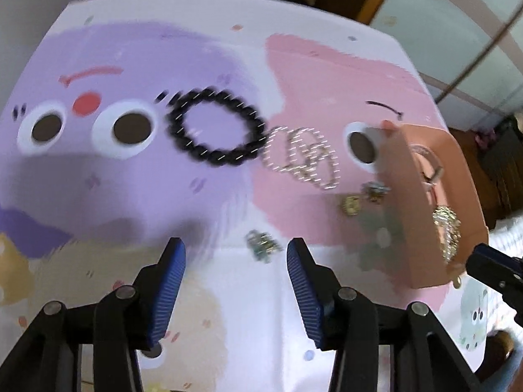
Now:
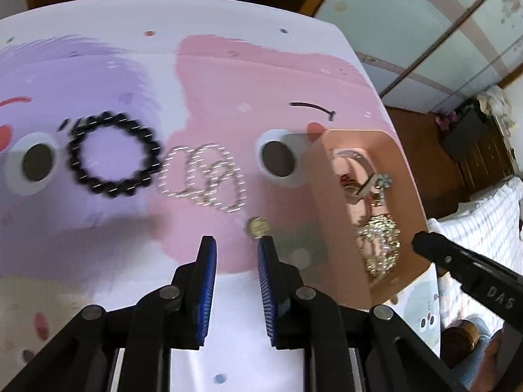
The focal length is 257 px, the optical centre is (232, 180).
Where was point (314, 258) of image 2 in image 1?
[394, 238]
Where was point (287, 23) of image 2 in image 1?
[354, 31]
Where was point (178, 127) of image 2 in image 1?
[276, 110]
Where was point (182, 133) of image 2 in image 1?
[281, 115]
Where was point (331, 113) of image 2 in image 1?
[399, 114]
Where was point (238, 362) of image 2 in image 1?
hidden
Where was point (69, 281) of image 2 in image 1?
[163, 247]
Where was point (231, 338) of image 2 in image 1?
hidden
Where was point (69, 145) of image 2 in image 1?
[169, 115]
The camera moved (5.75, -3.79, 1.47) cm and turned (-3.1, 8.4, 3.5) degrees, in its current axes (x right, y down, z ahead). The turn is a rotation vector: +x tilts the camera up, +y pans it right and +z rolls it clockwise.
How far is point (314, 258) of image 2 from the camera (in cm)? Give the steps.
Same point in image 1: (394, 238)
Lens distortion: too large to triangulate
Depth ≈ 23.6 cm
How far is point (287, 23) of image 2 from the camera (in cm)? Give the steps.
Same point in image 1: (354, 31)
Lens distortion: too large to triangulate
Depth ≈ 37.6 cm
